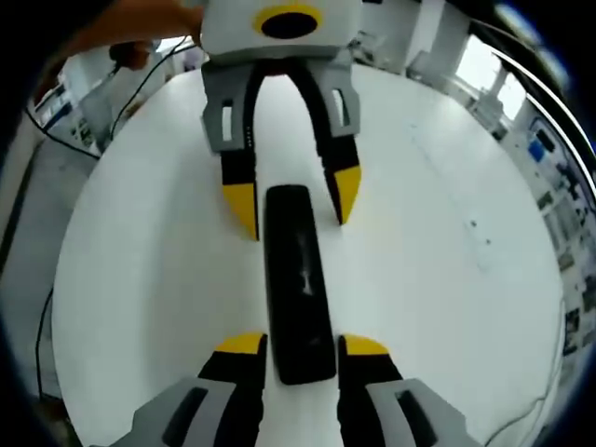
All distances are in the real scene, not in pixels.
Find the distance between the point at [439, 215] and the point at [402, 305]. The distance separating the point at [439, 215] and the point at [402, 305] is roughly 11.7 centimetres.
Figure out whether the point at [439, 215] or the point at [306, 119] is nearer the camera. Weighing the point at [306, 119] against the point at [439, 215] for camera distance, the nearer is the point at [439, 215].
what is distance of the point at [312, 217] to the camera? The point at [312, 217] is at a depth of 15.2 centimetres.
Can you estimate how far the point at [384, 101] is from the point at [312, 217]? The point at [312, 217] and the point at [384, 101] are 34.8 centimetres apart.
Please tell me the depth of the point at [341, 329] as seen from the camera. The point at [341, 329] lies at roughly 12.7 centimetres from the camera.
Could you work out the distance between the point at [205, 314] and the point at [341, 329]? Straight-line distance, the point at [205, 314] to the point at [341, 329]: 9.8 centimetres.
